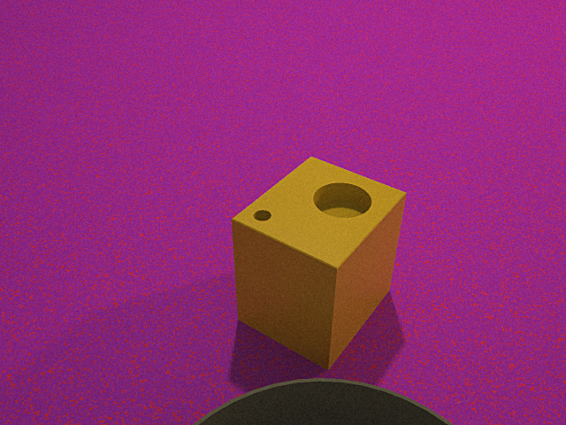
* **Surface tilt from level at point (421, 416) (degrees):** 90
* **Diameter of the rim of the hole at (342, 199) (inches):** 1
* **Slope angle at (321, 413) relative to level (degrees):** 89
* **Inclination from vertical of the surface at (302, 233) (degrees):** 90
